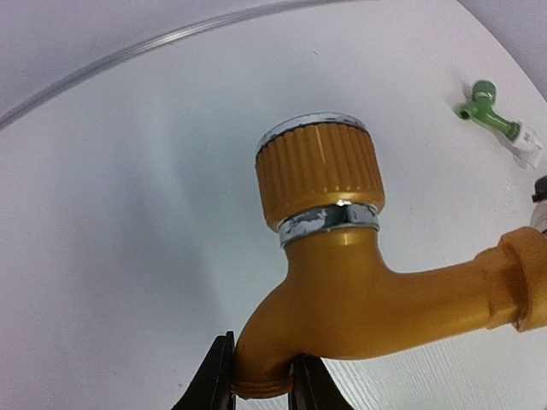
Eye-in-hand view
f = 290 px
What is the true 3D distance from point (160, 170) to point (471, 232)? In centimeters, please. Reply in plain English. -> From point (160, 170) to point (471, 232) it is 34.5 cm.
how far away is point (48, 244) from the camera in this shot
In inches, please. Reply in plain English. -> Point (48, 244) has a depth from the camera of 9.4 in.
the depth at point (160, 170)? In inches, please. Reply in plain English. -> From the lens, point (160, 170) is about 10.8 in away.
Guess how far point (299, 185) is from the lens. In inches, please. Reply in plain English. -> The depth of point (299, 185) is 3.0 in.
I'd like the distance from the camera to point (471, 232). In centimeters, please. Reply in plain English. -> In camera coordinates, point (471, 232) has a depth of 27.4 cm.
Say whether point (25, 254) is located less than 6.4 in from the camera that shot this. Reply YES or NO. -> NO
